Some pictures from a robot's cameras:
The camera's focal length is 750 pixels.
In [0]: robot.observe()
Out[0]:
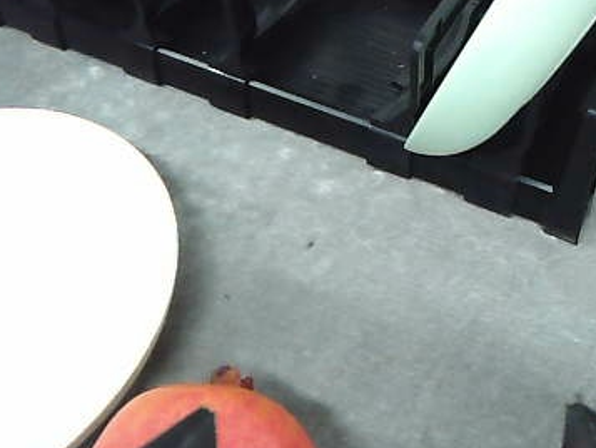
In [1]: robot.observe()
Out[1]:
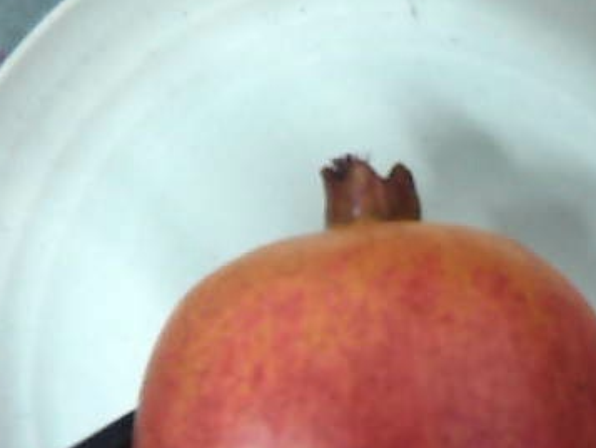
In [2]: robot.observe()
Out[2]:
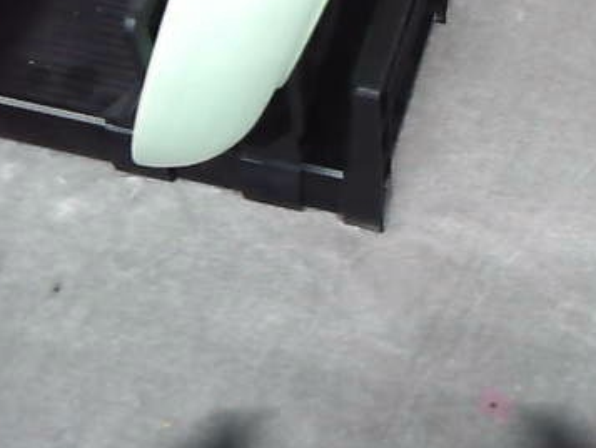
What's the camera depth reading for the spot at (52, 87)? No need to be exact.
32 cm.
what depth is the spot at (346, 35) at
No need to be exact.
29 cm.
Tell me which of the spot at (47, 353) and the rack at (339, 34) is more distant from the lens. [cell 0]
The rack at (339, 34).
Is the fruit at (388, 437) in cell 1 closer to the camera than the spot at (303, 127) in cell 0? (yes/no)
Yes.
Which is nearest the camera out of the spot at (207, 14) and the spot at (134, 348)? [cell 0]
The spot at (134, 348).
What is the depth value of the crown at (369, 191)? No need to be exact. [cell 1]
11 cm.
